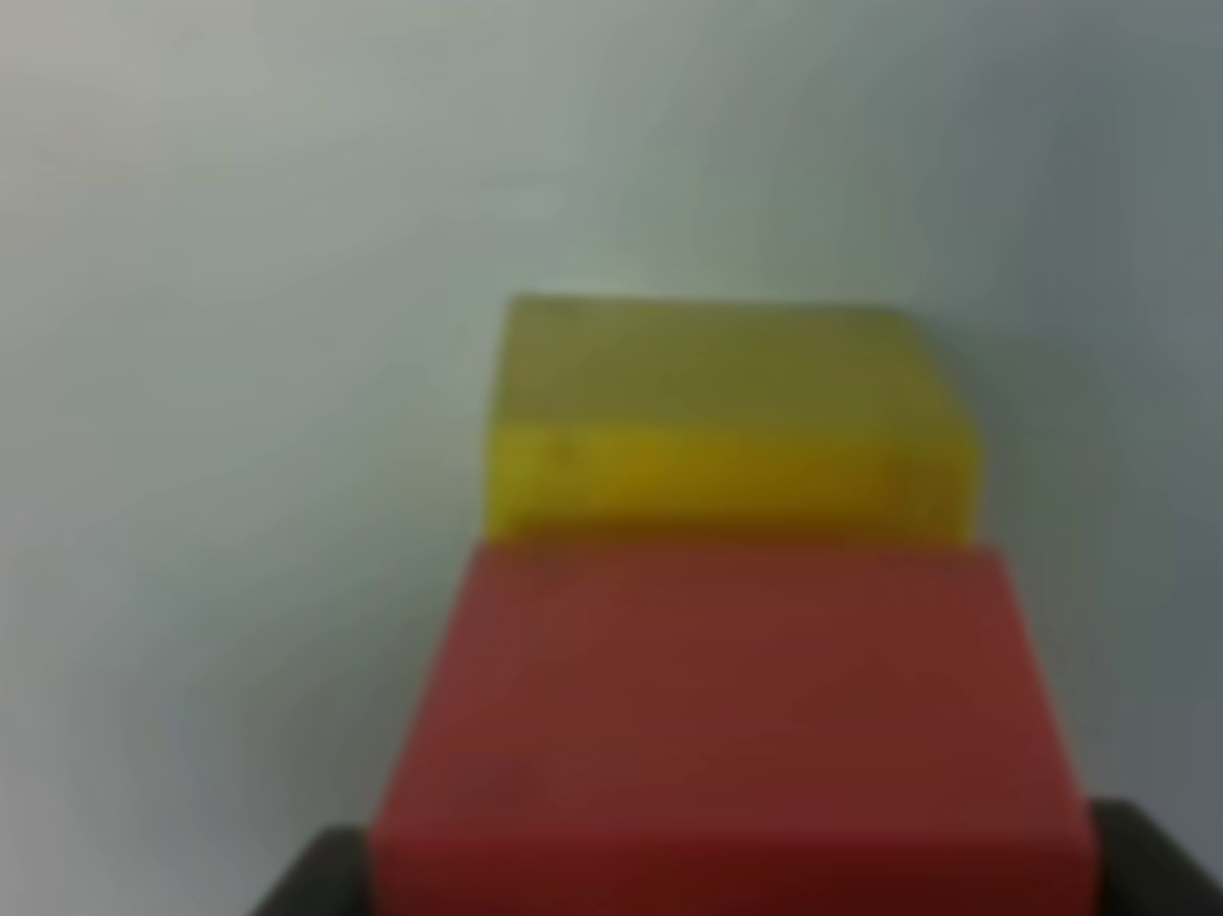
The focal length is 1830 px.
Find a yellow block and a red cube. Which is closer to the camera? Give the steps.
Yellow block: pixel (755, 421), depth ≈ 15.6 cm
Red cube: pixel (737, 842), depth ≈ 10.9 cm
Comparison: 10.9 < 15.6
Closer to the camera: red cube
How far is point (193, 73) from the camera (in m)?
0.17
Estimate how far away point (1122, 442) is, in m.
0.19
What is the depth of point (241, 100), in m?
0.17
